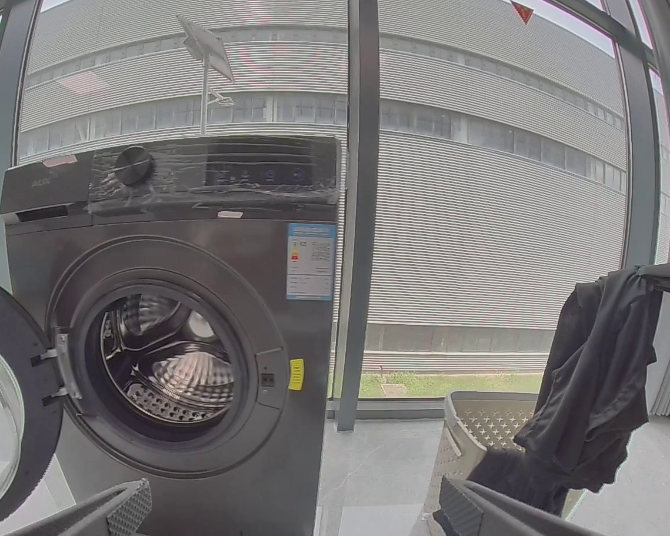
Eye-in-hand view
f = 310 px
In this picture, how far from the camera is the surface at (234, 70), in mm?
997 millimetres
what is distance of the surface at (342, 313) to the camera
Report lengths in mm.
1055 millimetres
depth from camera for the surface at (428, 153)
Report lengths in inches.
44.2 inches
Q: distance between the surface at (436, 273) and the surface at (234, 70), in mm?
1050 millimetres
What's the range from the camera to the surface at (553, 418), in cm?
32.3 centimetres
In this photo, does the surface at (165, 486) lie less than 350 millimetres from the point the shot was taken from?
no
